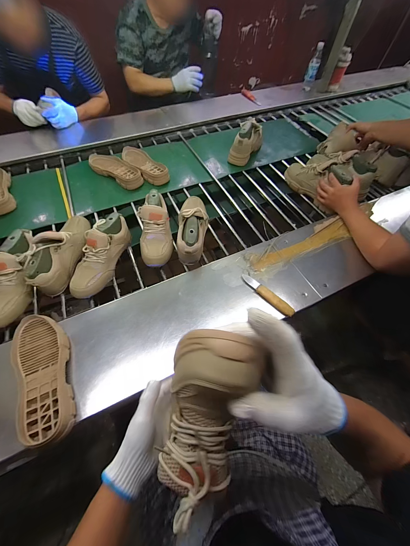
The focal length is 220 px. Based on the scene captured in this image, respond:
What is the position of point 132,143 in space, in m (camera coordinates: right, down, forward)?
(-0.346, -0.616, 1.058)

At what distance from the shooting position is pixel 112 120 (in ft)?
4.353

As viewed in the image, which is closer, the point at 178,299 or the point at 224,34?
the point at 178,299

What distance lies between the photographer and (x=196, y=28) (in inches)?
50.49

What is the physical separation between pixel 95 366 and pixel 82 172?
2.614 ft

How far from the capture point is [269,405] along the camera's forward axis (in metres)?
0.214

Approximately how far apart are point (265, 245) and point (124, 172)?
631 millimetres

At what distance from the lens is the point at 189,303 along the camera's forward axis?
58.4 cm

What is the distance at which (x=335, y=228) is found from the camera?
0.737m

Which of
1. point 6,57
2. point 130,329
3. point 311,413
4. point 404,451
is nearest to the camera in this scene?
point 311,413

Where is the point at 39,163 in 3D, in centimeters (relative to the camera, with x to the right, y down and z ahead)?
(-70.1, -46.3, 94.4)

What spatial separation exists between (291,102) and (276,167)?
695 millimetres

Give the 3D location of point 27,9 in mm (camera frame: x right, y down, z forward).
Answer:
(-627, -933, 788)

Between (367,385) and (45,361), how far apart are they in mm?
1382

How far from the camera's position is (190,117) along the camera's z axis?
4.425 ft

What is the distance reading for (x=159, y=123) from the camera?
115.6 centimetres

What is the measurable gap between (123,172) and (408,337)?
1.113 m

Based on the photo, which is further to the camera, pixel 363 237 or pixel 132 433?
pixel 363 237

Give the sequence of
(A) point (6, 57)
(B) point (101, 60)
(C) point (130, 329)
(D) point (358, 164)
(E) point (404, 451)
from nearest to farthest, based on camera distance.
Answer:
(E) point (404, 451)
(C) point (130, 329)
(D) point (358, 164)
(A) point (6, 57)
(B) point (101, 60)

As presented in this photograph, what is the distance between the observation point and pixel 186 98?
1.369m

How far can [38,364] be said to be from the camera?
486mm

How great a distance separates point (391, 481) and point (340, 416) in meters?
0.151

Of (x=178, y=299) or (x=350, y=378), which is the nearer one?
(x=178, y=299)
